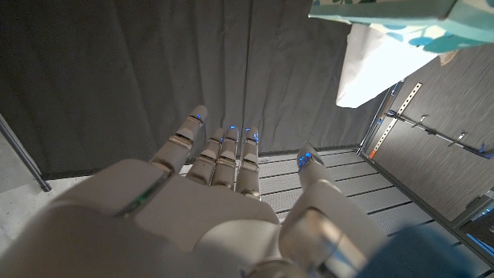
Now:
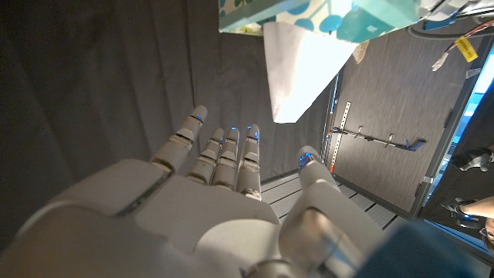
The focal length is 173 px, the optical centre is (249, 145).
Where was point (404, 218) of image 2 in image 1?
[440, 225]
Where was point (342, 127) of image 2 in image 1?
[400, 111]
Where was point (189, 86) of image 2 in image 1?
[245, 44]
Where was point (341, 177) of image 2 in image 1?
[380, 166]
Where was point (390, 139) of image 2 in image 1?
[459, 138]
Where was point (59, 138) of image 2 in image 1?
[138, 77]
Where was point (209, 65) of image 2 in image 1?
[269, 22]
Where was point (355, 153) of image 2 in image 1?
[406, 144]
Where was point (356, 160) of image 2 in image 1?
[406, 152]
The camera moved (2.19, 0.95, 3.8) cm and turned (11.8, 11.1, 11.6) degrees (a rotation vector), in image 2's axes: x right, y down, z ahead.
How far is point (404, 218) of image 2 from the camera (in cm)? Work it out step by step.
Same point in image 1: (440, 225)
Lens distortion: small, but non-square pixels can throw off triangulation
Depth ≈ 181.0 cm
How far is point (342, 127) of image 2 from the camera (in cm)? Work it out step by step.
Same point in image 1: (400, 111)
Lens distortion: small
Without the rotation = (400, 111) rotated by (-11.8, -11.1, -11.6) degrees = (341, 127)
Disparity in x = 341 - 342 = -1 px, too small to triangulate
Depth ≈ 216.0 cm
